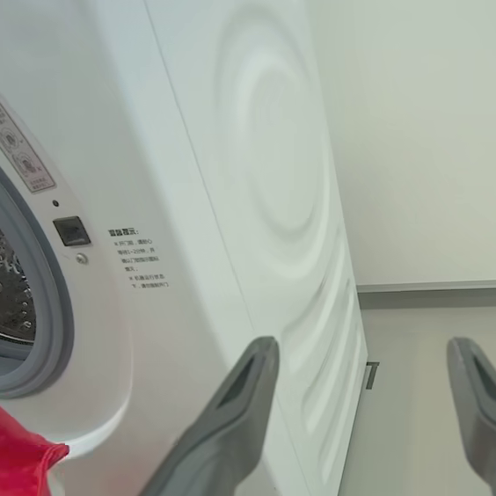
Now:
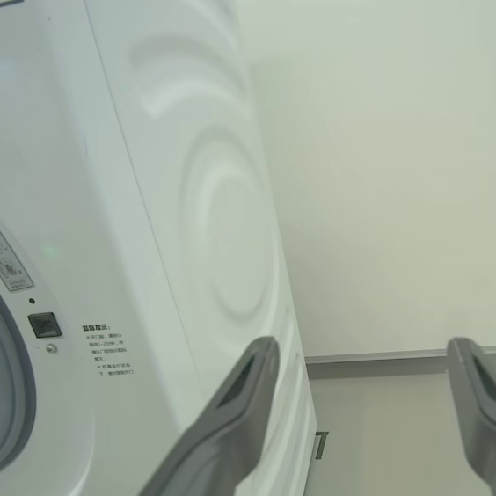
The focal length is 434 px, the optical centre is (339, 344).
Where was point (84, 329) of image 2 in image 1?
[112, 234]
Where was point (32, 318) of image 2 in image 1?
[58, 224]
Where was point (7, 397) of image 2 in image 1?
[43, 311]
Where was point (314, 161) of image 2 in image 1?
[369, 60]
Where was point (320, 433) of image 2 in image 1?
[371, 363]
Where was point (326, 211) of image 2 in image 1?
[382, 120]
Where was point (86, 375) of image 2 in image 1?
[119, 287]
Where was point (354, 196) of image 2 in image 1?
[414, 101]
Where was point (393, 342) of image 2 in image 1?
[451, 271]
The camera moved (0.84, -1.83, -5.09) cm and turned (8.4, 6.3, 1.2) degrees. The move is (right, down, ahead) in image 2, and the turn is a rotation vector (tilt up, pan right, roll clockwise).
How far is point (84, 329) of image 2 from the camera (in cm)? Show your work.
Same point in image 1: (112, 234)
Lens distortion: small
Without the rotation = (112, 234) rotated by (-8.4, -6.3, -1.2) degrees = (53, 300)
Shift in x = 53 - 84 = -31 px
Pixels from centre = 53 - 339 = -286 px
Depth = (focal length × move right - pixels from centre × move ahead) / shift = (434 × 0.84 - (-286) × (-5.09)) / (-31) = (364.56 - 1455.74) / (-31) = -1091.18 / (-31) = 35.2 cm
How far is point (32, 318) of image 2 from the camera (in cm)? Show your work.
Same point in image 1: (58, 224)
Lens distortion: small
Without the rotation = (58, 224) rotated by (-8.4, -6.3, -1.2) degrees = (-7, 290)
Shift in x = -7 - 32 = -39 px
Pixels from centre = -7 - 339 = -346 px
Depth = (focal length × move right - pixels from centre × move ahead) / shift = (434 × 0.84 - (-346) × (-5.09)) / (-39) = (364.56 - 1761.14) / (-39) = -1396.58 / (-39) = 35.8 cm
